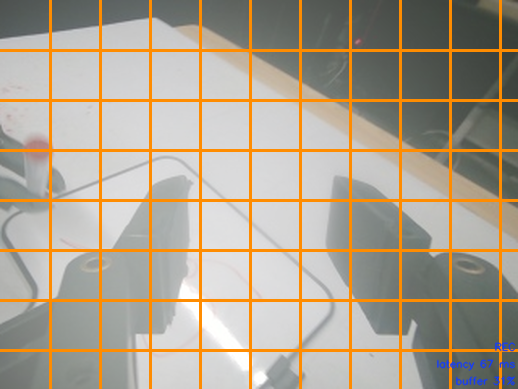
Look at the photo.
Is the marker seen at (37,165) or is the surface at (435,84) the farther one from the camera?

the surface at (435,84)

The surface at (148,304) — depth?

about 0.071 m

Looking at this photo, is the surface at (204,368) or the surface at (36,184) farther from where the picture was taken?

the surface at (204,368)

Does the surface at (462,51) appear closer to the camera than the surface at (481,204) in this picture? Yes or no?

no

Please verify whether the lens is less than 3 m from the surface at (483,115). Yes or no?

yes

